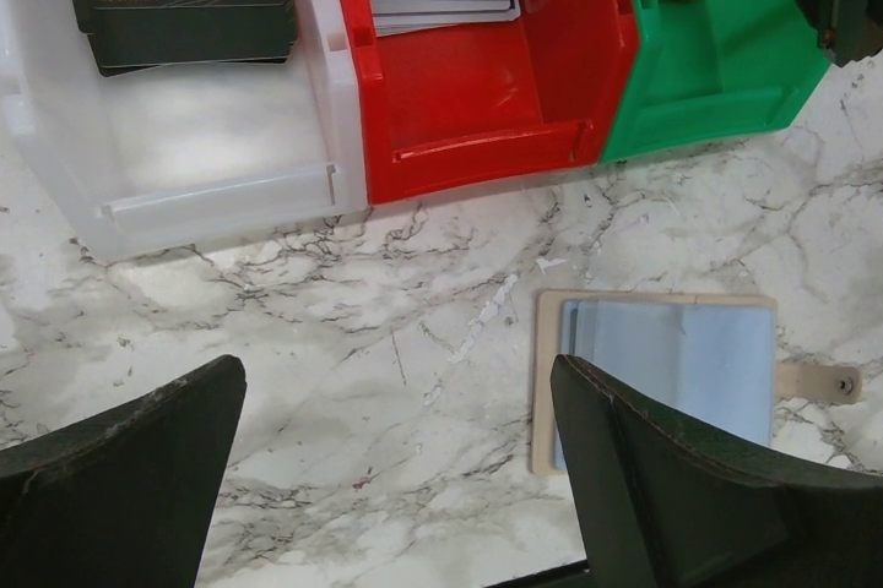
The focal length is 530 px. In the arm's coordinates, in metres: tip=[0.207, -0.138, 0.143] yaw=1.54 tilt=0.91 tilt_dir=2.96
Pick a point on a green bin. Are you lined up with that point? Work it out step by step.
Green bin: pixel (729, 64)
Going straight down, the gripper lands at: (359, 341)
Offset right in the picture ≈ 0.215 m
Offset up in the picture ≈ 0.162 m
Picture right, in the arm's axes = (cos(yaw), sin(yaw)) = (cos(1.54), sin(1.54)) = (0.031, 1.000)
Picture up, in the arm's axes = (-sin(yaw), cos(yaw)) = (-1.000, 0.031)
Move = offset right · picture right + offset up · picture up = 0.215 · (0.031, 1.000) + 0.162 · (-1.000, 0.031) = (-0.155, 0.220) m
New position = tip + move = (0.207, -0.138) + (-0.155, 0.220) = (0.052, 0.082) m
Length of the move = √((-0.155)² + 0.220²) = 0.269 m
Lined up (within 0.02 m)? 0.269 ≥ 0.02, so no
